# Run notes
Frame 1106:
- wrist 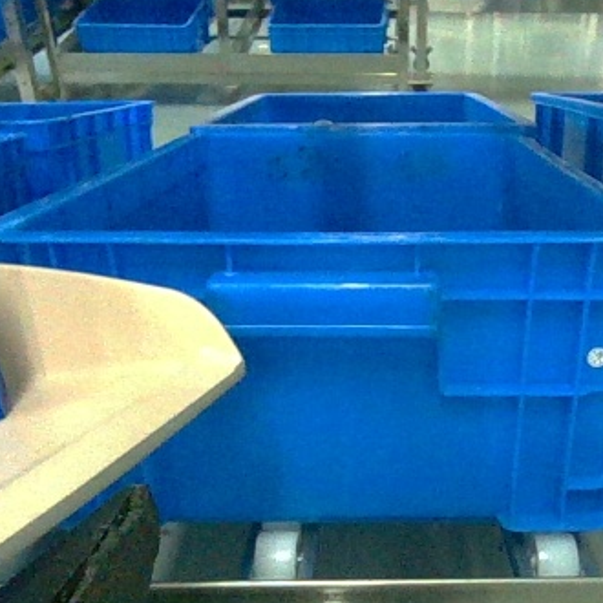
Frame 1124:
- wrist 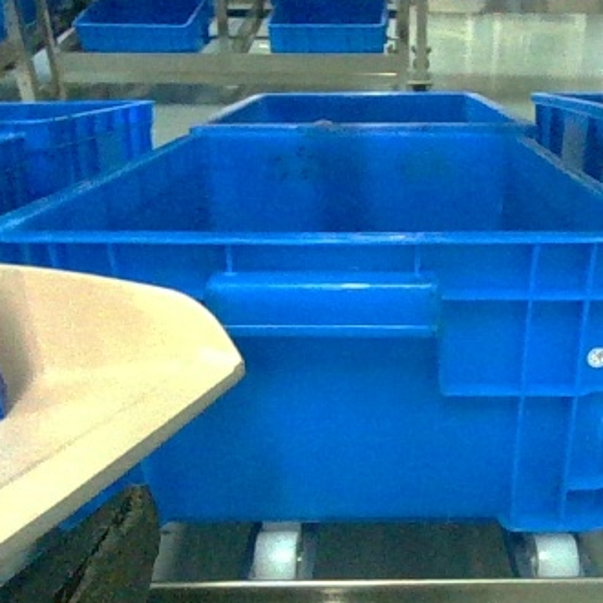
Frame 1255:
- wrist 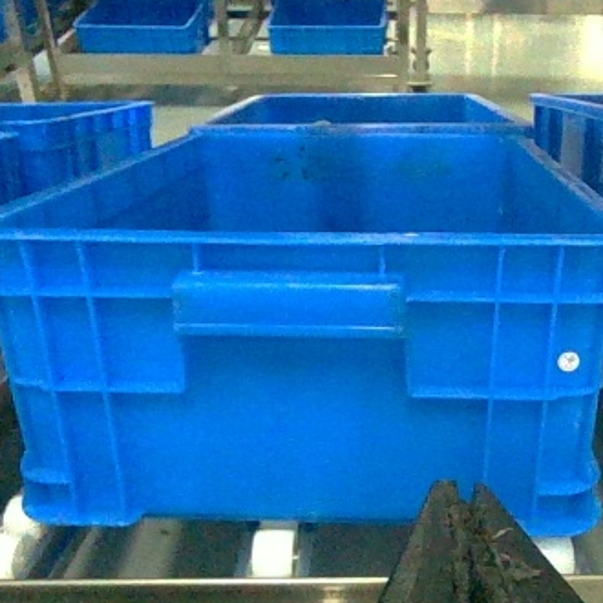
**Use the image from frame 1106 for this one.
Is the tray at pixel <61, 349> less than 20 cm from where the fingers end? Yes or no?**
No

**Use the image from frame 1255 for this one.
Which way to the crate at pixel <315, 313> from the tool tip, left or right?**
left

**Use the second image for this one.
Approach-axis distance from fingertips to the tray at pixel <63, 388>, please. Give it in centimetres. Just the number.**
17.8

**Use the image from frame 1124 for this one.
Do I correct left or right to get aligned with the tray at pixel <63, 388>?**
left

